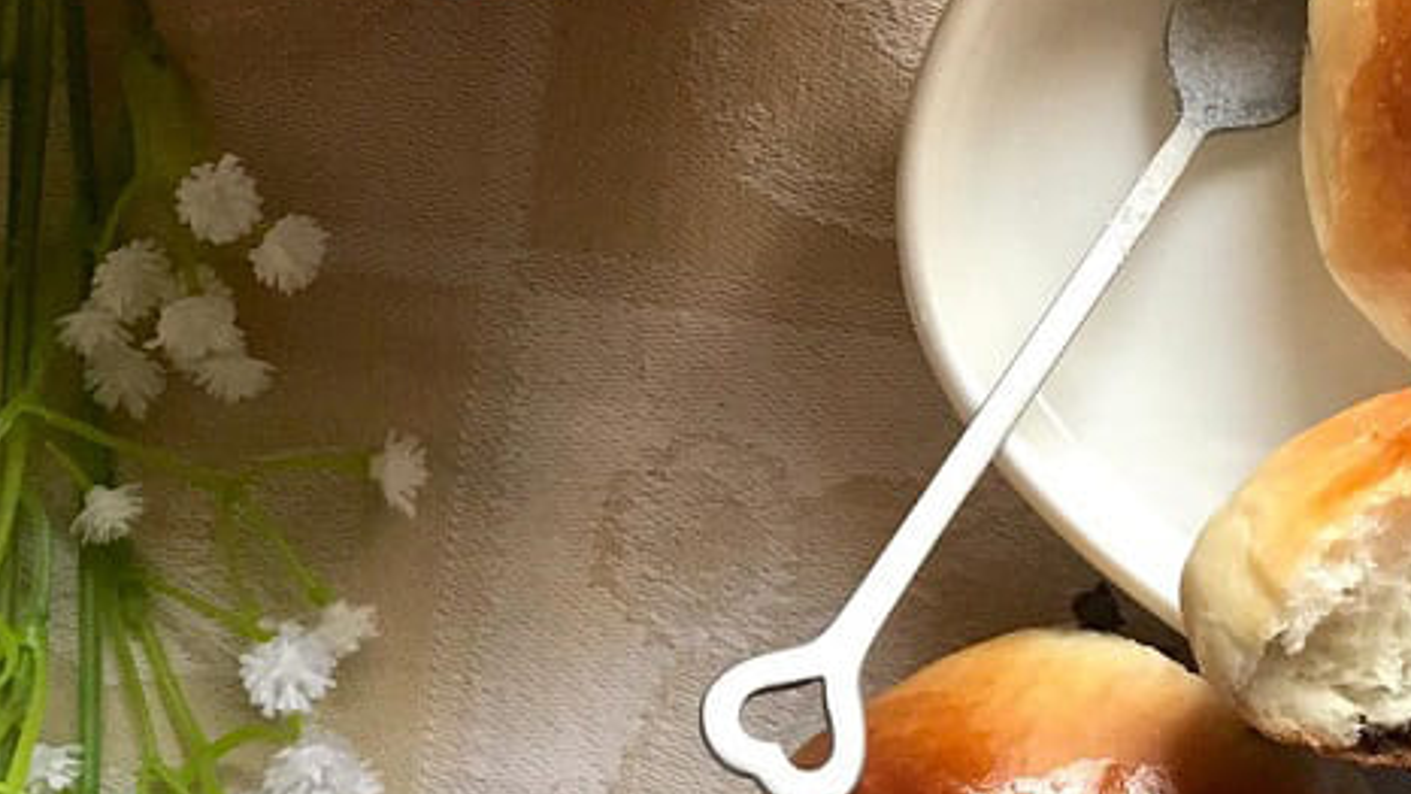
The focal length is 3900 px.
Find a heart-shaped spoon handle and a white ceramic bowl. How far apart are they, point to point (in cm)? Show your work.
Heart-shaped spoon handle: pixel (921, 531), depth ≈ 44.4 cm
White ceramic bowl: pixel (1242, 219), depth ≈ 47.0 cm
Offset in the image plane ≈ 5.3 cm
Depth offset = 47.0 − 44.4 = 2.6 cm
Distance = √(offset in the image plane² + depth offset²) = √(5.3² + 2.6²) = 5.9 cm
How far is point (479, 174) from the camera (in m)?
0.479
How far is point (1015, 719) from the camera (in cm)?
44.0
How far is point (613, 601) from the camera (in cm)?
47.7
